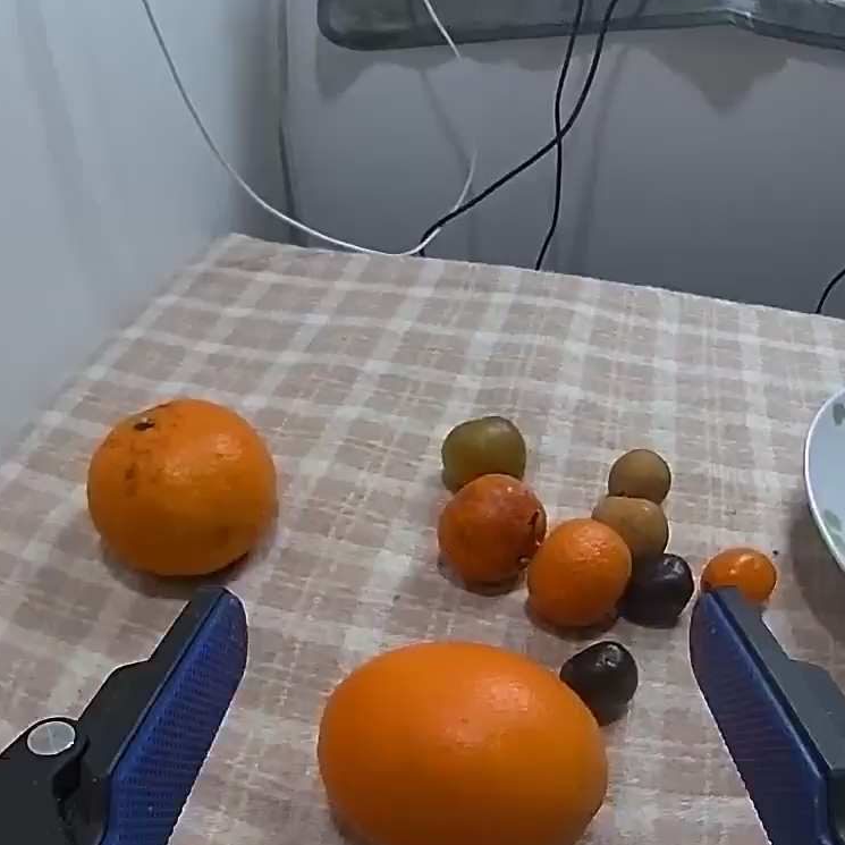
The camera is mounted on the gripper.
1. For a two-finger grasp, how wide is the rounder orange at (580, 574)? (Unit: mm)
32 mm
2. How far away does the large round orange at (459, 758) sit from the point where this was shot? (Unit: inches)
5.6 in
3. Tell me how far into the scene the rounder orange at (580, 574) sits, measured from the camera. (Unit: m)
0.221 m
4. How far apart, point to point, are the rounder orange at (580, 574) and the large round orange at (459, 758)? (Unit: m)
0.090 m
